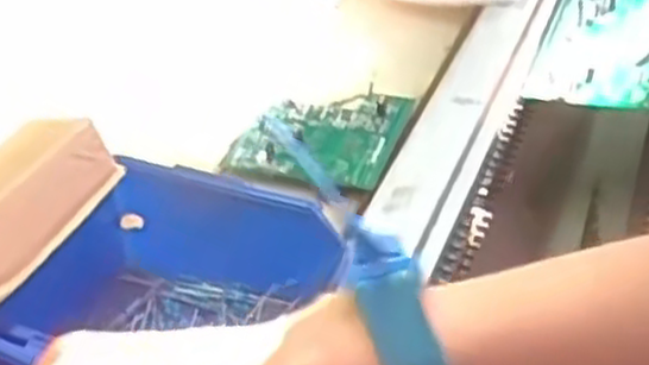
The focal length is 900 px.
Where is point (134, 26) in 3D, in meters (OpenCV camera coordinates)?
(-0.151, -0.124, 0.708)

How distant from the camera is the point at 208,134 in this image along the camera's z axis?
0.719 metres

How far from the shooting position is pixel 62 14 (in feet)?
2.286

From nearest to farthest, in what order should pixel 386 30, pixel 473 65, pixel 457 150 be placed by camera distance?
1. pixel 457 150
2. pixel 473 65
3. pixel 386 30

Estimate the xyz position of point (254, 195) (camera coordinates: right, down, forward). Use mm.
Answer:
(-33, 6, 432)

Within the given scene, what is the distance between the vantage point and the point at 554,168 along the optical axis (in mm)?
675

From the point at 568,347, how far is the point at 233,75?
0.463 metres

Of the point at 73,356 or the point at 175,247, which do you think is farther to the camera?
the point at 175,247

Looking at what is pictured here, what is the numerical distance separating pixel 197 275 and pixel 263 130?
12.8cm

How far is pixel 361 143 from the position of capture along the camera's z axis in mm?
552

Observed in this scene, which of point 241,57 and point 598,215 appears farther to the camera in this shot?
point 241,57

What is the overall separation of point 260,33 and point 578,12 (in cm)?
24.1

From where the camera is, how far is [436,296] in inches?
12.22

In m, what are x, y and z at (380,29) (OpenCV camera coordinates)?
(0.043, -0.118, 0.686)

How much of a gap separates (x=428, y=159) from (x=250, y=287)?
0.427ft

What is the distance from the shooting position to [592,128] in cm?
63.3

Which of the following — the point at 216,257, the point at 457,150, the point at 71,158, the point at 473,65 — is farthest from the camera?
the point at 473,65

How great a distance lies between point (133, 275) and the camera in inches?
18.31

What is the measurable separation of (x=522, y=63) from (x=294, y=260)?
0.250 meters

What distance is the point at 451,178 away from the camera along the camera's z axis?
19.60 inches

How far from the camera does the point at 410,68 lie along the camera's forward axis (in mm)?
665

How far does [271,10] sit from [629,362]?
472 millimetres

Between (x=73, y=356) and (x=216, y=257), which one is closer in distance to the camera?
(x=73, y=356)
